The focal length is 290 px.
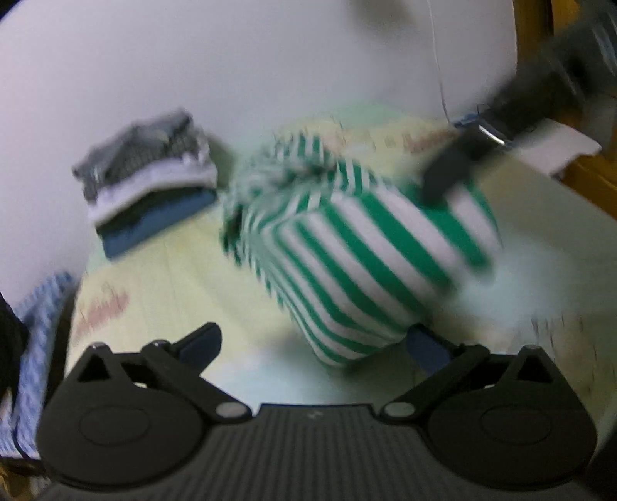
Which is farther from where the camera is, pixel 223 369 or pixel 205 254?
pixel 205 254

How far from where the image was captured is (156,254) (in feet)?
1.305

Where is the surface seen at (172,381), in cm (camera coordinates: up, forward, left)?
(-3.4, 6.8, 3.9)

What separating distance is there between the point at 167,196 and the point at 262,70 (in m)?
0.373

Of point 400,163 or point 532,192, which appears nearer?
point 532,192

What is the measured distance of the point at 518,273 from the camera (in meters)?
0.233

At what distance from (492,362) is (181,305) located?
31.2cm

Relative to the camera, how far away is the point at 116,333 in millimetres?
296

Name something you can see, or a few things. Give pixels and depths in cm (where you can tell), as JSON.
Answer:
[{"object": "pale yellow bed sheet", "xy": [174, 285], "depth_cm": 33.5}, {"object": "green-and-white striped shirt", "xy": [359, 247]}, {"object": "blue checked cloth", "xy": [35, 347]}]

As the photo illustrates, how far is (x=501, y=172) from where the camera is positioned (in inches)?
13.87

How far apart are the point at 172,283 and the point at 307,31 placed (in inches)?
24.25

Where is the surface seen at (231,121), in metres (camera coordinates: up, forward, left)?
(0.318, 0.588, 0.186)

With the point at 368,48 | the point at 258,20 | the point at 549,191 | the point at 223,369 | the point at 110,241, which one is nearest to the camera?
the point at 223,369

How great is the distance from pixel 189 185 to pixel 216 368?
30.3cm

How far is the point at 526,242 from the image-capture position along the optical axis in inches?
10.09

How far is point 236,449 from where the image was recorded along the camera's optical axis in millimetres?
46

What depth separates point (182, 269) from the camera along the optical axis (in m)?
0.354

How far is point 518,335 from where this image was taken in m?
0.191
